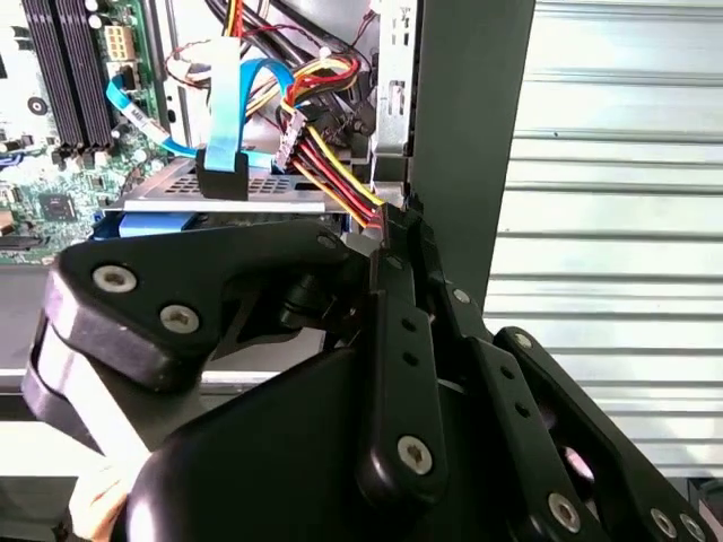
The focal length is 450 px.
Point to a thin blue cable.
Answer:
[226,102]

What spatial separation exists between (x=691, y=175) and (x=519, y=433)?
363 millimetres

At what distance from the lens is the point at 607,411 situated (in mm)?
456

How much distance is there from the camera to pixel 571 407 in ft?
0.337

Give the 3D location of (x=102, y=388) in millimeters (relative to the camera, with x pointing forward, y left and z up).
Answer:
(69, 40, -19)

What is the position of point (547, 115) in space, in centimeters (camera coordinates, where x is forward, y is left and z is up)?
(32.1, -13.6, 11.1)

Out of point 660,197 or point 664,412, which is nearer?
point 660,197

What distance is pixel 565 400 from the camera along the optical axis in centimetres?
10.4

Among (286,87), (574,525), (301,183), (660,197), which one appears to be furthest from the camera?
(660,197)

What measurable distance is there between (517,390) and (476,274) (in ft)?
0.314

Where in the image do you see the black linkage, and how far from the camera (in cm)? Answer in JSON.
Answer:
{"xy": [395, 340], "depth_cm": 9.0}

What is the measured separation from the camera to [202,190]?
127mm

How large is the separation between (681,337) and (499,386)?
428mm

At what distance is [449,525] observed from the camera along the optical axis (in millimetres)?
67

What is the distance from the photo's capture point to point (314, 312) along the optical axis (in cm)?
11.5

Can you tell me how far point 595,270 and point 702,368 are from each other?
0.562ft

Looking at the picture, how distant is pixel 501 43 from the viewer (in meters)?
0.143

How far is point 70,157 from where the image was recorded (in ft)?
0.974

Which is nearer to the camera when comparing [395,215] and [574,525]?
[574,525]
